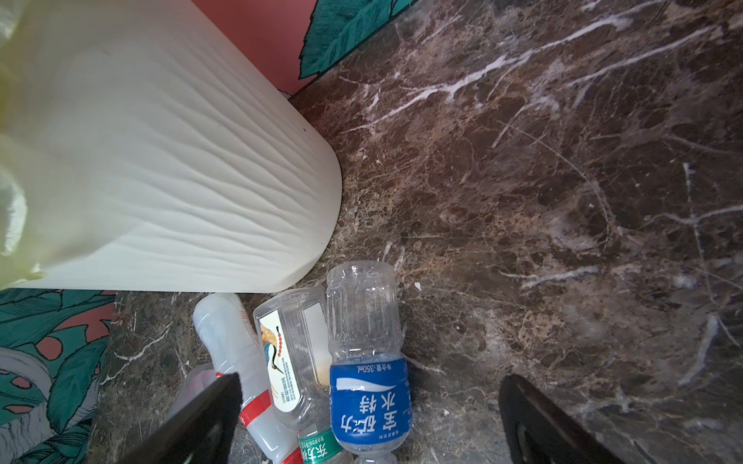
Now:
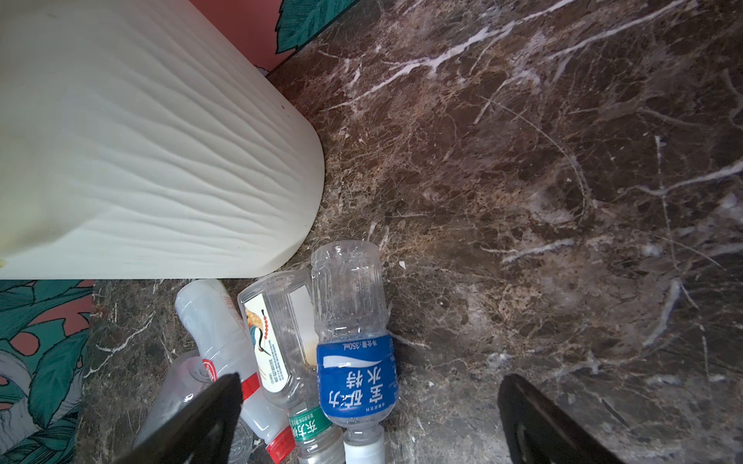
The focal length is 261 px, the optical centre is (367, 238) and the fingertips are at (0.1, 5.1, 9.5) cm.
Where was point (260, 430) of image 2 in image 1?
[269, 450]
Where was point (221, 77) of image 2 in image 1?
[249, 103]
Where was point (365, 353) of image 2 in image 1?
[379, 377]
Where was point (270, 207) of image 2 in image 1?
[288, 224]
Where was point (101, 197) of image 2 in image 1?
[135, 214]
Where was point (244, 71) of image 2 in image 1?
[270, 96]
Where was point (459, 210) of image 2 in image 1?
[476, 233]
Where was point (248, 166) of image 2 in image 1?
[269, 186]
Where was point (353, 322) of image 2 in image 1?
[368, 343]
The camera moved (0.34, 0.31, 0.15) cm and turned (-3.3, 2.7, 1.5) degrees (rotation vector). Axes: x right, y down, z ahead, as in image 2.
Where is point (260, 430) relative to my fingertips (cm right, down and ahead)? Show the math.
Match in image 1: (269, 450)
Lens distortion: small
Corrected for the turn = (269, 450) rotated by (3.3, -2.7, -1.5) degrees = (265, 432)
Parallax in x = 265 − 260 = 5 px, too small to triangulate
Depth ≈ 25.1 cm
Right of the camera ≈ -10.4 cm
Down from the camera ≈ 17.2 cm
From the fingertips = (right, down, depth) − fingertips = (-10.4, 17.2, 25.1) − (0.1, 5.1, 9.5) = (-10.5, 12.1, 15.6) cm
Would closing now pinch that exact spot? no
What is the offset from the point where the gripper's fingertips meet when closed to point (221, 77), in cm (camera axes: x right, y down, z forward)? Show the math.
Match in image 1: (249, 103)
Lens distortion: small
Corrected for the turn = (249, 103) rotated by (3.3, -2.7, -1.5) degrees = (226, 83)
Parallax in y = 83 − 77 = 6 px, too small to triangulate
Depth ≈ 19.4 cm
Right of the camera ≈ -10.9 cm
Down from the camera ≈ -11.2 cm
From the fingertips = (right, down, depth) − fingertips = (-10.9, -11.2, 19.4) − (0.1, 5.1, 9.5) = (-11.0, -16.3, 9.9) cm
Would closing now pinch that exact spot? no
